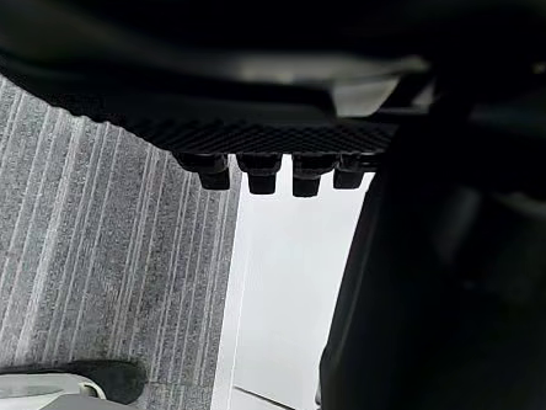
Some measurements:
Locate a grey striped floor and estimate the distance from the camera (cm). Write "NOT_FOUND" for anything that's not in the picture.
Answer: [31, 245], 56 cm
